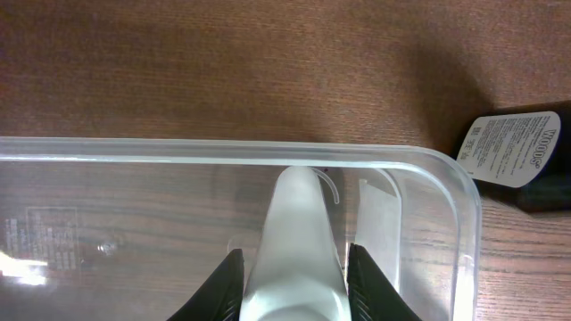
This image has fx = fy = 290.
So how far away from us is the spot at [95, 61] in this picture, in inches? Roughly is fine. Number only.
7

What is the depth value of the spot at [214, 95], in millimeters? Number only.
172

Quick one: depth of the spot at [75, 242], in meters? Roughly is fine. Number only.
0.18

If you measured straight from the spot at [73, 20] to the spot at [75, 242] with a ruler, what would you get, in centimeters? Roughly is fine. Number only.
13

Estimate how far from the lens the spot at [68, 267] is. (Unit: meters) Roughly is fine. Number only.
0.18

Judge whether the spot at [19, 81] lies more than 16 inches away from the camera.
no

